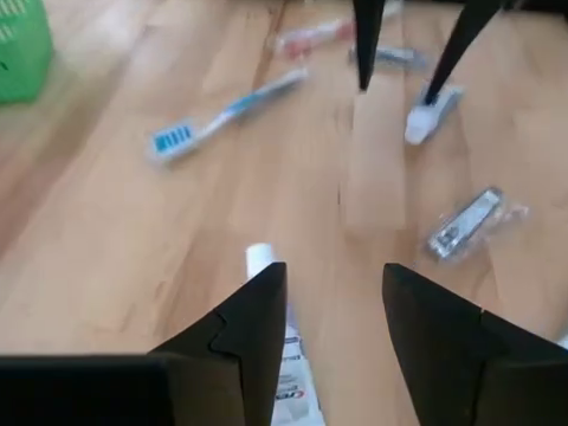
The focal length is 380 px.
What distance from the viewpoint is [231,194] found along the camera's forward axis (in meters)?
0.267

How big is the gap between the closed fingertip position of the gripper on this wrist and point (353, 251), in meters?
0.132

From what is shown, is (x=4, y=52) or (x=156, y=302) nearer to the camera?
(x=156, y=302)

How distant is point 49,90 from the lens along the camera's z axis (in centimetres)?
34.5

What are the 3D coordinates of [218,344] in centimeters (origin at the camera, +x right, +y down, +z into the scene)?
(-1.1, 2.2, 6.3)

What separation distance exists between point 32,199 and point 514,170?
1.136 feet

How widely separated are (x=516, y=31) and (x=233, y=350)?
504 millimetres

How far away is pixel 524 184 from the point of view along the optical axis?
0.273 meters

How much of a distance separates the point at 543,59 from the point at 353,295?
1.146ft

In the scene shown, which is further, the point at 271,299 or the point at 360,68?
the point at 360,68

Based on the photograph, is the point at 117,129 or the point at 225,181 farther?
the point at 117,129

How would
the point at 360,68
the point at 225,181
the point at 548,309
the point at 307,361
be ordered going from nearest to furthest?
the point at 307,361, the point at 548,309, the point at 360,68, the point at 225,181

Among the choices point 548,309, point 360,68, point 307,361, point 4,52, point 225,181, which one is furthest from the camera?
point 4,52

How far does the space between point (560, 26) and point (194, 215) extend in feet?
1.544

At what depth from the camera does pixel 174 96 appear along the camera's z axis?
0.339 meters

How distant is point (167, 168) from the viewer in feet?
0.930

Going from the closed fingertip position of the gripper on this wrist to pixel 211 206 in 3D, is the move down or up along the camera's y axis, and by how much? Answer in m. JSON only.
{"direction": "up", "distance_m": 0.024}

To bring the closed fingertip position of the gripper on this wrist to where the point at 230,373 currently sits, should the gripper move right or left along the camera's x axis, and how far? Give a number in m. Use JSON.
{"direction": "left", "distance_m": 0.023}

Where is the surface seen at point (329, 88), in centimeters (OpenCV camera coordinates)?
(4.2, -11.3, 34.7)

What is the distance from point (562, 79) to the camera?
14.16 inches

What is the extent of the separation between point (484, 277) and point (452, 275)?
1.9cm

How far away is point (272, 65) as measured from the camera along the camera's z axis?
0.369 meters

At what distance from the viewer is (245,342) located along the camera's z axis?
64 millimetres

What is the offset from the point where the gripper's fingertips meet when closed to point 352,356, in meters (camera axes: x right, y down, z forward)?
(0.020, 0.055, 0.089)

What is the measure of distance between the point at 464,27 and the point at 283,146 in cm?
14.5

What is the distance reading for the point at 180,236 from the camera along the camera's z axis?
9.69 inches

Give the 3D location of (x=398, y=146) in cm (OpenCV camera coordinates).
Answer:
(9.0, -5.3, 29.9)
